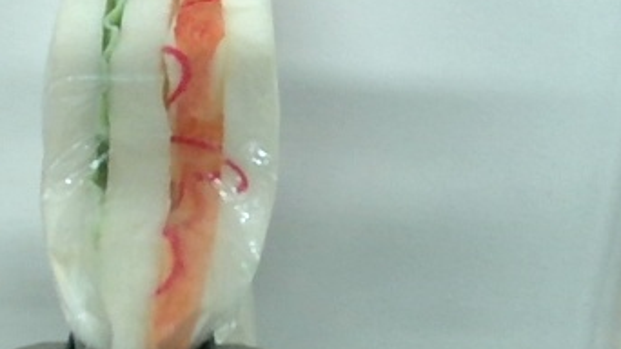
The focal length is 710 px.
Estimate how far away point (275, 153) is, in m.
0.13
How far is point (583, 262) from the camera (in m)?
0.32
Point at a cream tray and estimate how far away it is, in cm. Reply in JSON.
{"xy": [492, 99], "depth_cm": 30.3}
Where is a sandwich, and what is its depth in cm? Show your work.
Location: (162, 169)
Edges: (42, 198), (273, 198)
Apparent size = 273 - 42 = 231 px
Actual size ~ 4.4 cm
Distance from the camera = focal length * actual size / apparent size = 710 * 4.4 / 231 = 13.5 cm
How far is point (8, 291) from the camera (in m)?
0.31
